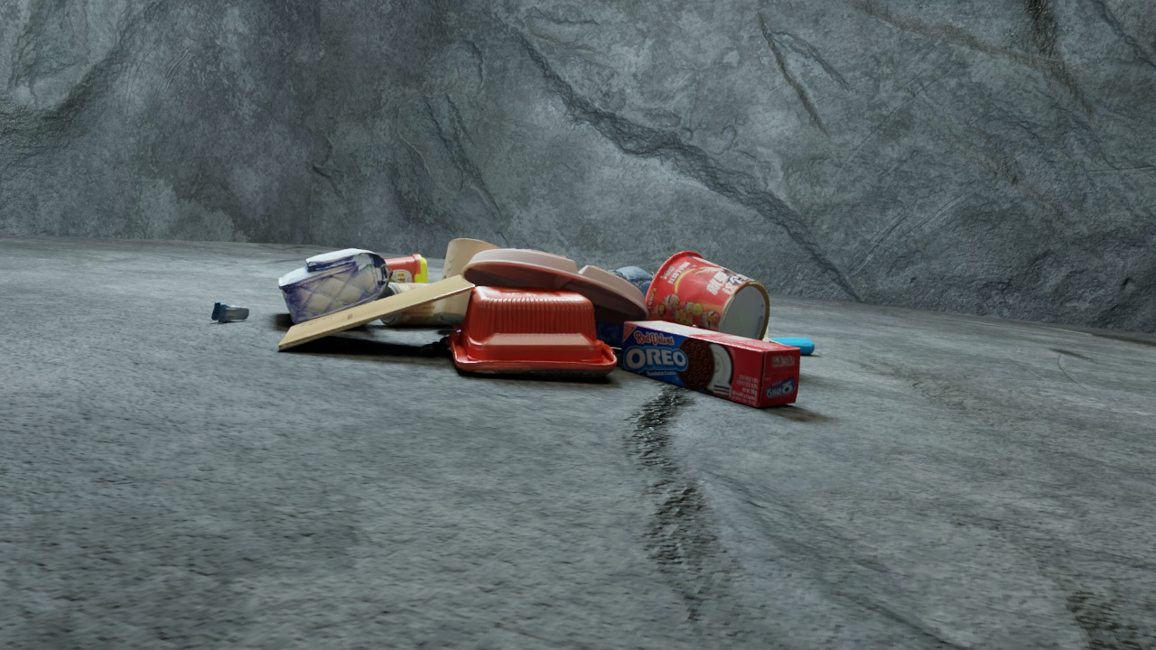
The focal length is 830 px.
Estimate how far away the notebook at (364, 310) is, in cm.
92.1
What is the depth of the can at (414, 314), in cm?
113.7
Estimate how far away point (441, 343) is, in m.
0.960
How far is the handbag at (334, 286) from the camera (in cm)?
109.7
